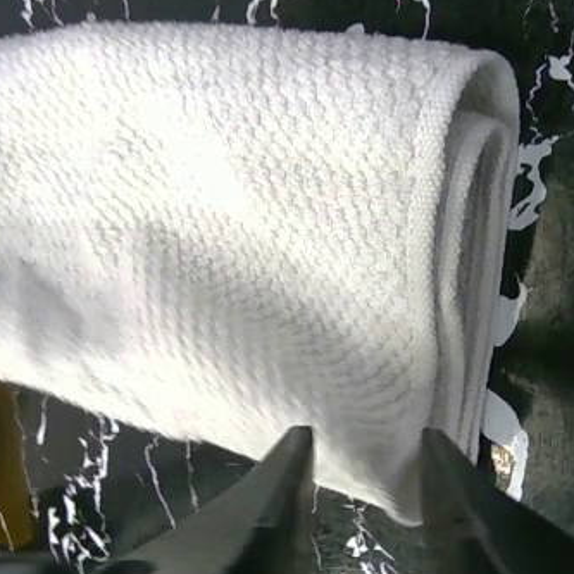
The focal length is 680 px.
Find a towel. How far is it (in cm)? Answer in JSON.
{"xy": [223, 237], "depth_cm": 18.4}
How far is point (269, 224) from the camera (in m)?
0.172
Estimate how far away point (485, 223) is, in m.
0.158
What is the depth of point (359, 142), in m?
0.148
